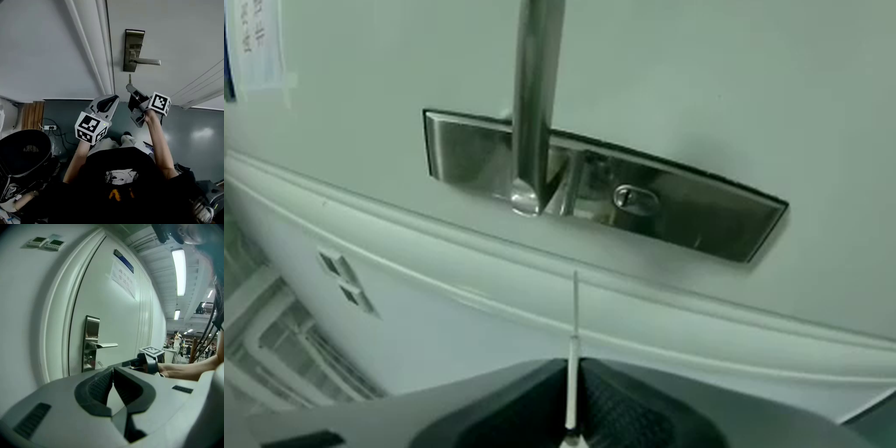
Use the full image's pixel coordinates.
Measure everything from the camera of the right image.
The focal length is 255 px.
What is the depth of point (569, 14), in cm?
13.5
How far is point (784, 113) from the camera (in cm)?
13.8
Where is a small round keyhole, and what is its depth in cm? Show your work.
Position in the image: (625, 199)
Edges: (613, 193), (660, 208)
Apparent size = sqrt((660 - 613)^2 + (208 - 193)^2) = 49 px
True size ≈ 3.9 cm
Distance from the camera = focal length * true size / apparent size = 255 * 3.9 / 49 = 20.3 cm
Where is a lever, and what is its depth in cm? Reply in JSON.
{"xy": [535, 93], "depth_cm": 11.7}
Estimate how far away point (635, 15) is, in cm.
12.9
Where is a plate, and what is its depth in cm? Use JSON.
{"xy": [684, 203], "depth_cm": 18.8}
